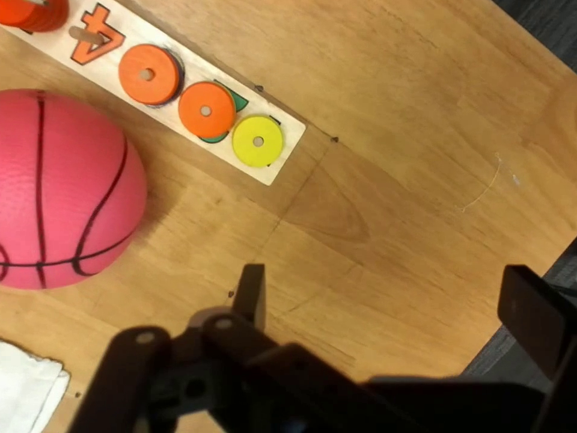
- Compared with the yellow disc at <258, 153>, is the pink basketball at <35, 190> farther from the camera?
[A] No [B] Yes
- A
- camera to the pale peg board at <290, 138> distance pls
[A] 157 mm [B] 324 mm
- B
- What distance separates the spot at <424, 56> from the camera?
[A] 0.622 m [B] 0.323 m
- B
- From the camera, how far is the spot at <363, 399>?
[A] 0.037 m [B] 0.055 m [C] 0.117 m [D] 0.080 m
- D
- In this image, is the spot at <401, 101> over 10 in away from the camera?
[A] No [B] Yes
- B
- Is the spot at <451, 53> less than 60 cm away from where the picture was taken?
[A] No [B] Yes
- B
